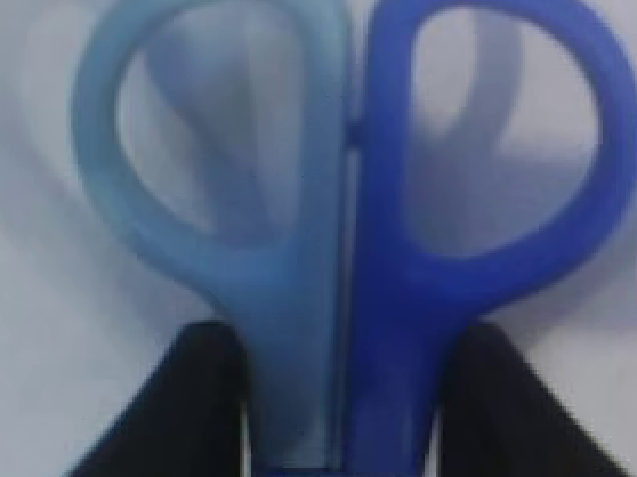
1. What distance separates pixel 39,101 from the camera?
approx. 4.7 inches
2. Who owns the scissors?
Can't tell from the photo.
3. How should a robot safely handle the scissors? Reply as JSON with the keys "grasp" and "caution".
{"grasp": "Hold them closed by the handles with a gentle, steady grip", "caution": "Keep the blades pointed away from people"}
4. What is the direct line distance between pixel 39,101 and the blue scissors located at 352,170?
approx. 1.4 inches
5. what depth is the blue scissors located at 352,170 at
approx. 4.6 inches
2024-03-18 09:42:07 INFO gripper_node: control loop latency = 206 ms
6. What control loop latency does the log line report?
The log line reports a control loop latency of 206 ms.
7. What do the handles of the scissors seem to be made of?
Plastic, it seems.
